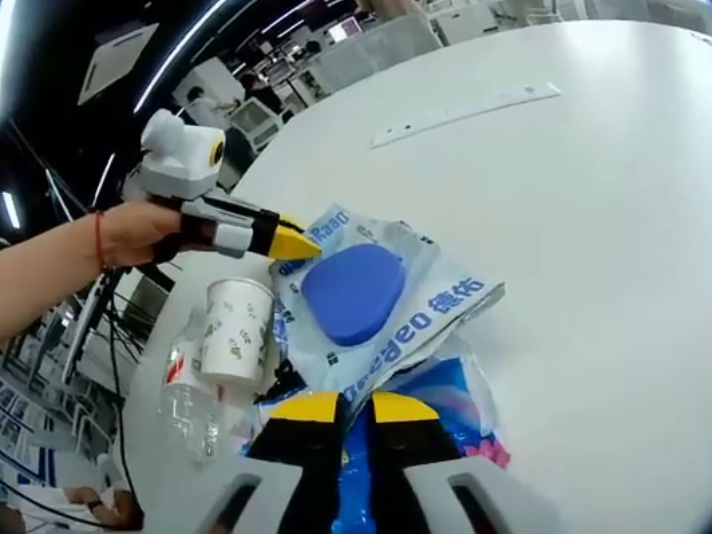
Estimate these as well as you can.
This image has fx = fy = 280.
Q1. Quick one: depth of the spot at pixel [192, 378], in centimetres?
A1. Roughly 21.0 cm from the viewpoint.

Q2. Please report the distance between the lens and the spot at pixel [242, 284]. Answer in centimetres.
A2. The camera is 22.2 cm from the spot at pixel [242, 284].

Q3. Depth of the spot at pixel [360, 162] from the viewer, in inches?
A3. Roughly 15.0 in from the viewpoint.

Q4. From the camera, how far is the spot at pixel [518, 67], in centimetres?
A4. I'd estimate 34.7 cm.

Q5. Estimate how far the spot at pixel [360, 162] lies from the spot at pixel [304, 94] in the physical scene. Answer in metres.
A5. About 3.710 m, straight-line.

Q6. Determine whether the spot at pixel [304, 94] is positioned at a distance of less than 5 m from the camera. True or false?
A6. True.

